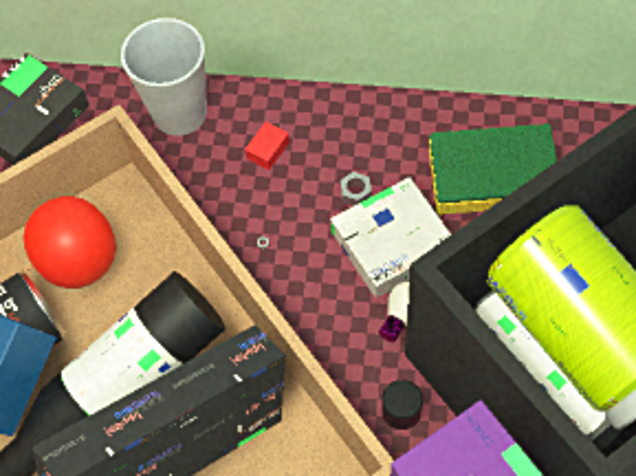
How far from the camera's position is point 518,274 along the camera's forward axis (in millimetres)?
742

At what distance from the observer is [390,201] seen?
3.194 feet

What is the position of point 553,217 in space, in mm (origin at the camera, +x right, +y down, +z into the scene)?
(157, -14, 744)

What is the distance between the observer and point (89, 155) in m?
0.986

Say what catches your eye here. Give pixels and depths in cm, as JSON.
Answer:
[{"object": "jar", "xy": [595, 316], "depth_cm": 72.1}, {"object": "box", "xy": [25, 111], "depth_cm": 103.4}, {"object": "bottle", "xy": [104, 377], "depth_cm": 83.9}, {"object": "sponge", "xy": [487, 164], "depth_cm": 98.6}]

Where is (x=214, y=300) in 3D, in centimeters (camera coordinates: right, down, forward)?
(-8.8, 5.4, 96.2)

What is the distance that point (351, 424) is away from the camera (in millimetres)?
829

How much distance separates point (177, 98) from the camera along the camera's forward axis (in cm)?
98.4

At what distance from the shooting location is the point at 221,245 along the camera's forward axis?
2.969 feet

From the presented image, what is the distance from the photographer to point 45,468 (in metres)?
0.766

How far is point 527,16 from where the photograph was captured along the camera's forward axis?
4.467 feet
